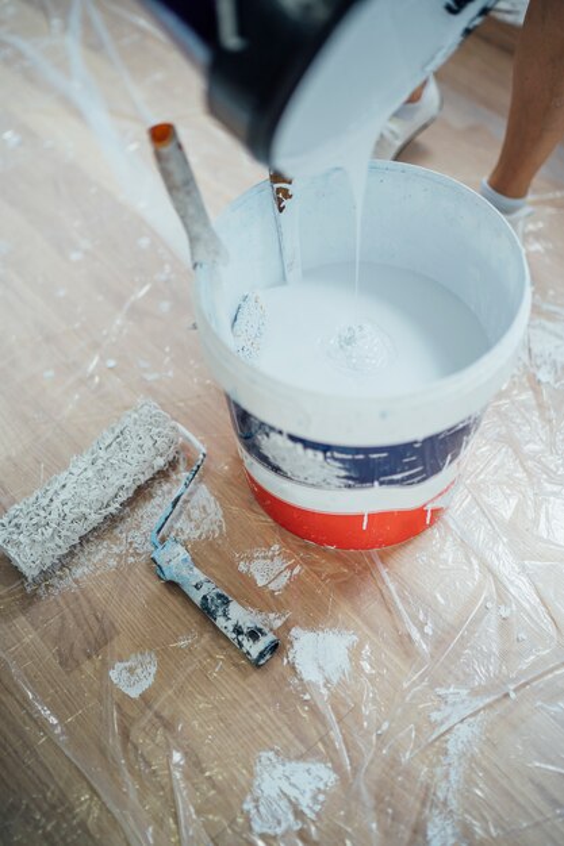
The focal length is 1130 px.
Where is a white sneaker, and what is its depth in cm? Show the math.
Pixel: (409, 122)
Opposite edges: (376, 157), (438, 89)
Apparent size = sqrt((438 - 376)^2 + (157 - 89)^2) = 92 px
Physical size: about 13.1 cm
Distance = focal length * physical size / apparent size = 1130 * 13.1 / 92 = 160.9 cm
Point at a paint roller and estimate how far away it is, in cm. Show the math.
Pixel: (211, 242)
Opposite edges: (165, 123), (260, 350)
Apparent size = sqrt((260 - 165)^2 + (350 - 123)^2) = 246 px
Physical size: about 23.7 cm
Distance = focal length * physical size / apparent size = 1130 * 23.7 / 246 = 108.9 cm
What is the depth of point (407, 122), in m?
1.61
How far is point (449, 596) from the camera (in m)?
1.23
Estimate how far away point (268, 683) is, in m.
1.17
